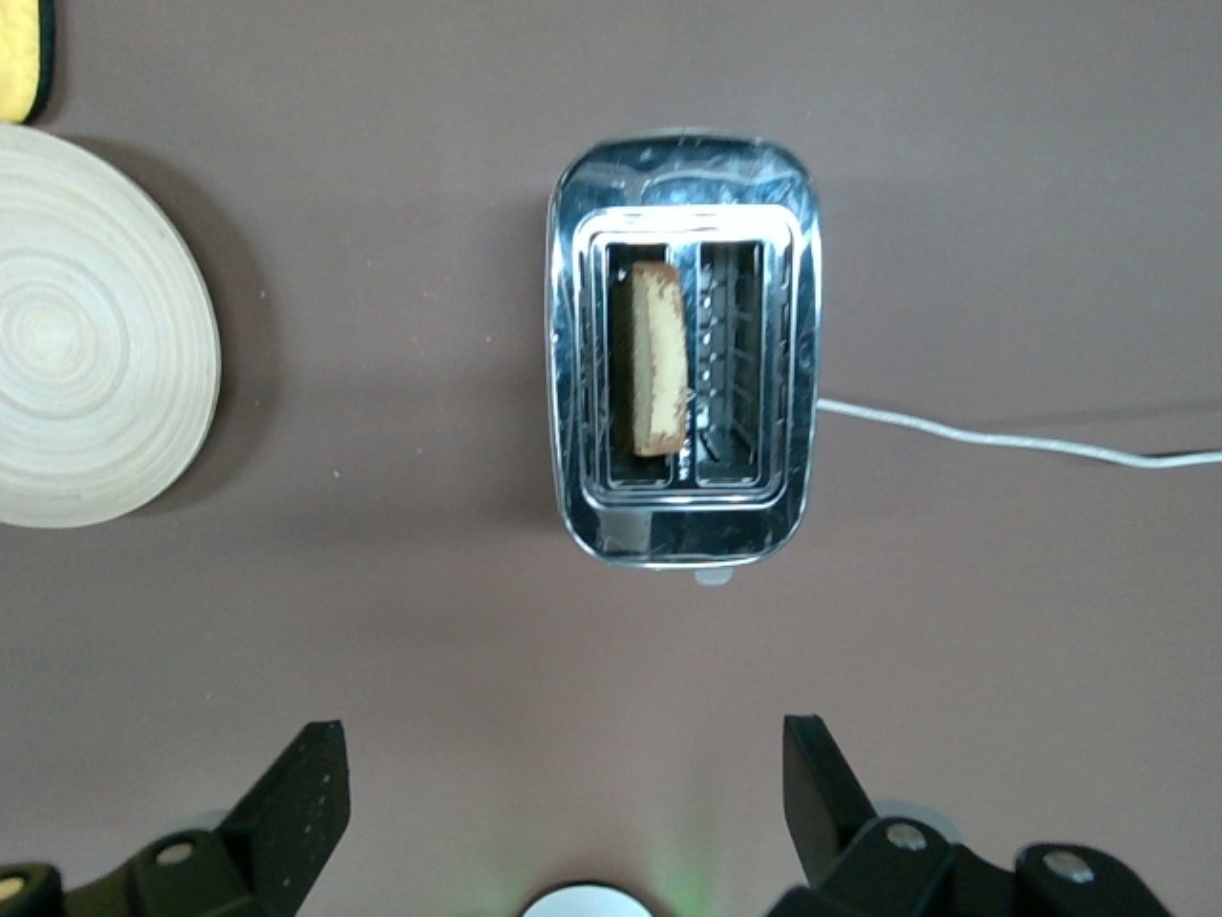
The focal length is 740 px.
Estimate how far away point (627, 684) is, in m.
0.667
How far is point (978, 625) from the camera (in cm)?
65.3
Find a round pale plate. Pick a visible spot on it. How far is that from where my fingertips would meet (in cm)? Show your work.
Where the fingertips would meet: pixel (566, 730), depth ≈ 16.4 cm
Round pale plate: pixel (107, 323), depth ≈ 57.4 cm
Forward = object depth - fingertip depth = 57.4 - 16.4 = 41.0 cm
Right of the fingertips ≈ -38.7 cm
Down from the fingertips ≈ -16.8 cm
Total distance = sqrt(forward^2 + right^2 + down^2) = sqrt(41.0^2 + (-38.7)^2 + (-16.8)^2) = 58.8 cm
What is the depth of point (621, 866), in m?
0.714
